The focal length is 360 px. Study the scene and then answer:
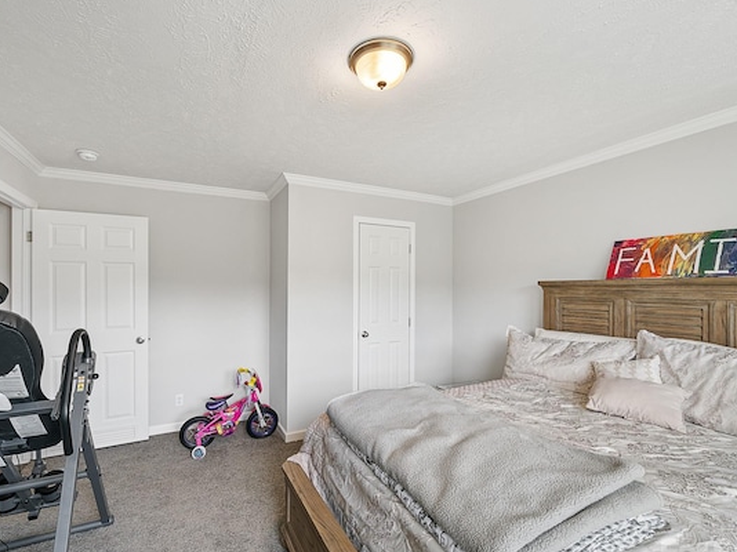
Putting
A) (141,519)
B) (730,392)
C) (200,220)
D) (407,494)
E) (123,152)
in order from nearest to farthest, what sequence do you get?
(407,494), (730,392), (141,519), (123,152), (200,220)

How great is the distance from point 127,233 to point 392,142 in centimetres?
248

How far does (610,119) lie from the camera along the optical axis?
2358 millimetres

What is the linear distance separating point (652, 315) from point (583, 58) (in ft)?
5.64

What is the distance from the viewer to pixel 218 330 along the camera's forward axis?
3.68 m

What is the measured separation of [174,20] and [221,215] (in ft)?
7.92

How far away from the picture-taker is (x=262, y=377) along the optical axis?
3.84m

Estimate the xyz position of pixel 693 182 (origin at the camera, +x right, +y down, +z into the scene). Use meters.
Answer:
(2.10, -0.59, 2.41)

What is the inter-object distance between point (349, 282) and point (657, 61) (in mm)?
2652

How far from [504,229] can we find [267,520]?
10.3 ft

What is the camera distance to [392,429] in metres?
1.56

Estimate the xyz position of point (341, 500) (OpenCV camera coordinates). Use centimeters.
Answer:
(-12, 96, 151)

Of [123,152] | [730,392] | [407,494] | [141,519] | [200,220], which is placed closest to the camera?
[407,494]

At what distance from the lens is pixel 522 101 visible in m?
2.13

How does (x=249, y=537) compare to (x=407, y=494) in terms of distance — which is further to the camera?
(x=249, y=537)

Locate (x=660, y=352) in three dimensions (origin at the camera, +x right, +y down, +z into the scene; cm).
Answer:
(169, 45, 212)

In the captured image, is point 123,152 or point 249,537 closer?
point 249,537

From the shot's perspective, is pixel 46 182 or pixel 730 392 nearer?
pixel 730 392

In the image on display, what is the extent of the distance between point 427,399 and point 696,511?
107 cm

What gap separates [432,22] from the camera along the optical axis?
1.51m

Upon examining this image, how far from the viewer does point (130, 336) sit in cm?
320

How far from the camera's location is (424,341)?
161 inches

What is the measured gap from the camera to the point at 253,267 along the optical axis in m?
3.85
